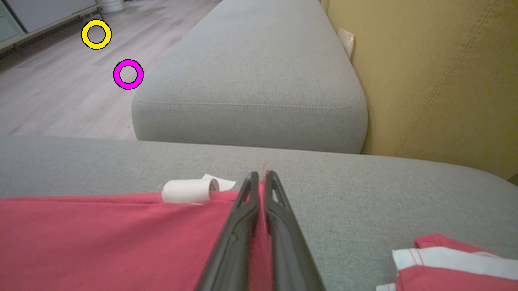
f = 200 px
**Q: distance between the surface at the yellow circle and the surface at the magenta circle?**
1234 millimetres

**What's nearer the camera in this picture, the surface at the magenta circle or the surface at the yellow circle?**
the surface at the magenta circle

